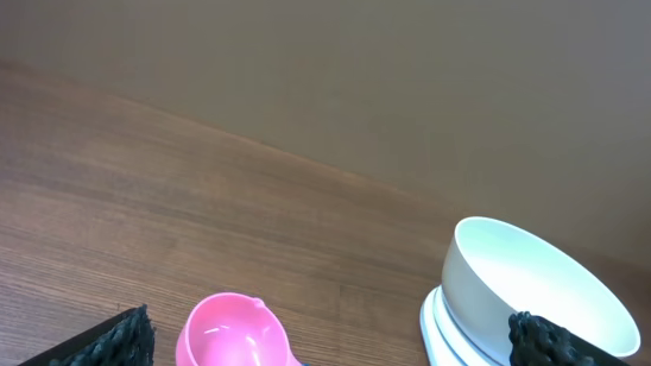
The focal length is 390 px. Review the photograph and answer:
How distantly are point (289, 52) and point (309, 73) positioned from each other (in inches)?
1.57

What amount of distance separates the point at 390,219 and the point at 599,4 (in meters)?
0.414

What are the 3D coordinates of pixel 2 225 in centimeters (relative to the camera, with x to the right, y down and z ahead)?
(-25.8, 3.4, 31.5)

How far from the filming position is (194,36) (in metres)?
0.552

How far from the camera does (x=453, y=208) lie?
2.151 feet

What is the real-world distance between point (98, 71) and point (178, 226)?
1.107ft

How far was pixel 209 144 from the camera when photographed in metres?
0.552

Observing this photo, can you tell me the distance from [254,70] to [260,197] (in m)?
0.206

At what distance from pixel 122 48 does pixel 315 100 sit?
281 millimetres

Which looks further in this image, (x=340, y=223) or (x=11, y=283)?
(x=340, y=223)

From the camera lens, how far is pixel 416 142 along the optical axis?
2.029 feet

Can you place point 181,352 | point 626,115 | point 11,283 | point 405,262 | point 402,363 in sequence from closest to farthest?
point 181,352, point 11,283, point 402,363, point 405,262, point 626,115

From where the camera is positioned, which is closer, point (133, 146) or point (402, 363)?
point (402, 363)

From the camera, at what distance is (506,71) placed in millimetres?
565

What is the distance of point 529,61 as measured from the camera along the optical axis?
557 millimetres

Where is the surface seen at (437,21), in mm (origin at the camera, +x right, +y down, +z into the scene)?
(157, -224, 535)

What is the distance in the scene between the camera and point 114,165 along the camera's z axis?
1.424 ft

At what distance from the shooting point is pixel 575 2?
52.0cm

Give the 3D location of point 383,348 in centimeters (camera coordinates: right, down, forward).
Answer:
(5.1, 14.7, 33.5)

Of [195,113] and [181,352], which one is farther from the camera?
[195,113]

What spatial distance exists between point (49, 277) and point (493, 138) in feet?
1.950

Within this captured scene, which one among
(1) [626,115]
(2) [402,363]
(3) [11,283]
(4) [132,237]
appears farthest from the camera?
(1) [626,115]

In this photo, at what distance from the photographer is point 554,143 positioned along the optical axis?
2.019ft
